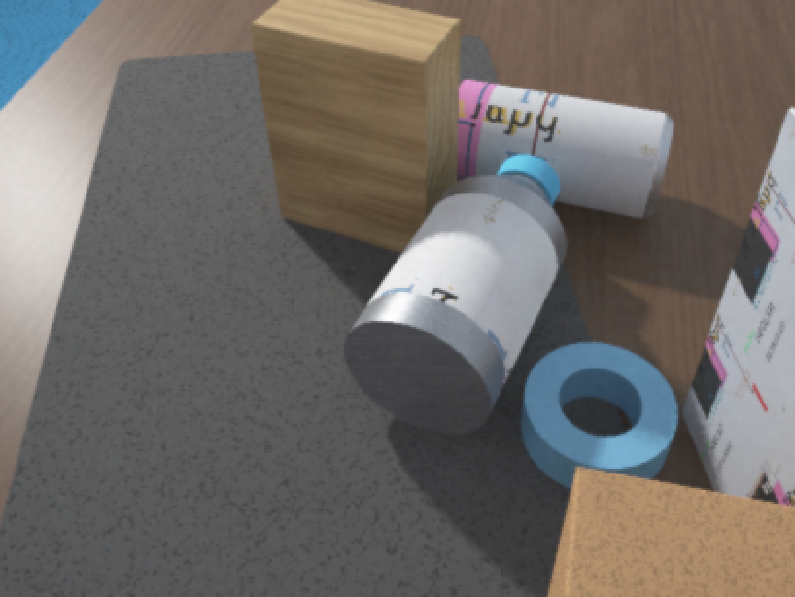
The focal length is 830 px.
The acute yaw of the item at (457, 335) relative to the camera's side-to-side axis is 64°.
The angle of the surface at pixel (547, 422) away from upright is 89°.
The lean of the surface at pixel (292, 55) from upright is 0°.
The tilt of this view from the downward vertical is 43°.
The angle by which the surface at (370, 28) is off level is 0°.
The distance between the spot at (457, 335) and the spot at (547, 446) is 56 mm.
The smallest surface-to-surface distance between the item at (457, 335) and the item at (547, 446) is 7 mm.
